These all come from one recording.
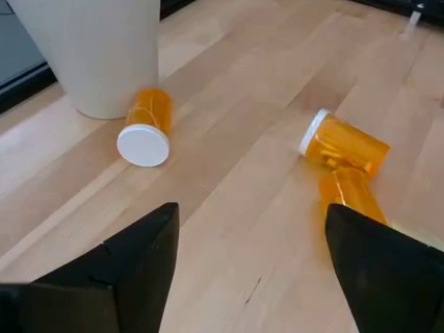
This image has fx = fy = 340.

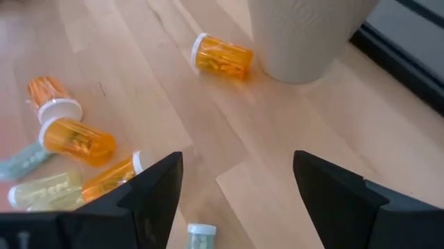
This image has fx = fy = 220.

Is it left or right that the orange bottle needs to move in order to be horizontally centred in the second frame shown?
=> right
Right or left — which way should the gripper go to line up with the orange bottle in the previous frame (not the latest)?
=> left
